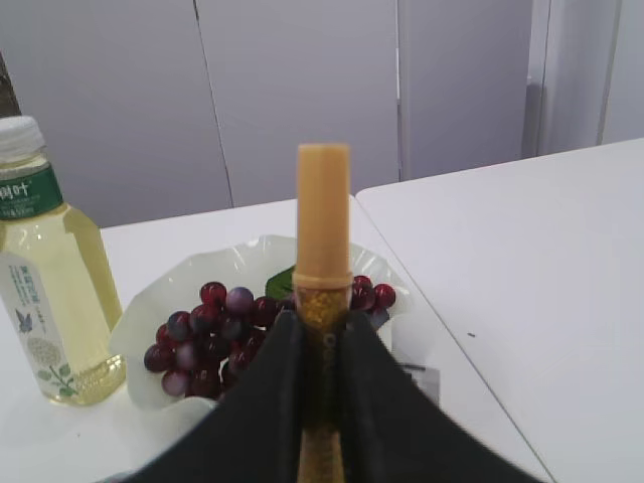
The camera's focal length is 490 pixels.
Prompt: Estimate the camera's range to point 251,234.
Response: around 61.8cm

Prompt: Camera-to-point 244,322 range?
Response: around 33.9cm

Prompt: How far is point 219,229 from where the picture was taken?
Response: around 64.1cm

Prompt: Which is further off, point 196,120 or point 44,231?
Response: point 196,120

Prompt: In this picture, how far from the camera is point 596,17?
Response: around 107.0cm

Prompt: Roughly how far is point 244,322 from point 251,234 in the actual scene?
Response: around 28.6cm

